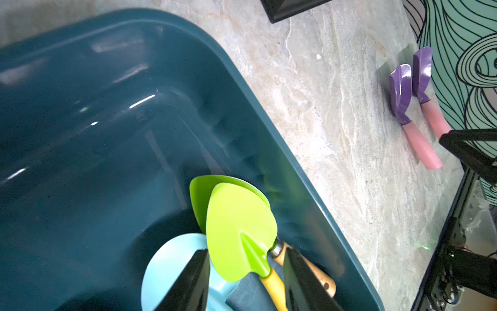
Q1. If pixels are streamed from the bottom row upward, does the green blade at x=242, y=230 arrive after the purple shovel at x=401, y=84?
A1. No.

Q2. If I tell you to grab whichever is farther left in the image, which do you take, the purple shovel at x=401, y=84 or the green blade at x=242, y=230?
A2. The green blade.

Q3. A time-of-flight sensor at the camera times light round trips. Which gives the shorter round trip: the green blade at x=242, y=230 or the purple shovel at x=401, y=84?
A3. The green blade.

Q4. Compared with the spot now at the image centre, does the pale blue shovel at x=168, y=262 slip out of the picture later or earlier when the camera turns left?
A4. Later.

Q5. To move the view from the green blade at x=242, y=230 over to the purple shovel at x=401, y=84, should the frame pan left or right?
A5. Right.

